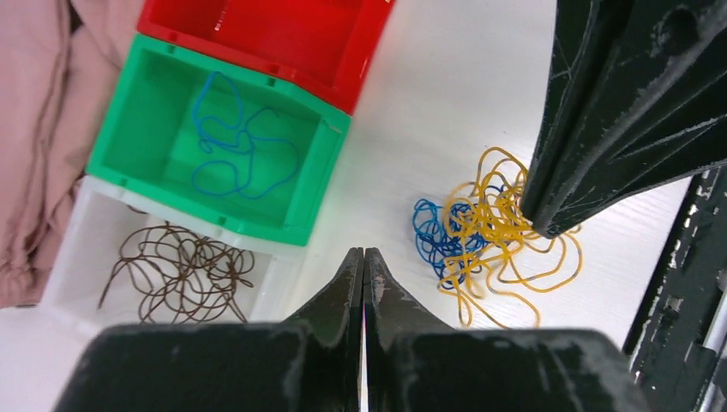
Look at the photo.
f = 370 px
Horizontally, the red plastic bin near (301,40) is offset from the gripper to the left.
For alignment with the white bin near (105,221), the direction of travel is left.
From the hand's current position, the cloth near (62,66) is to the left.
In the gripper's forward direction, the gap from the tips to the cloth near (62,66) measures 8.7 inches.
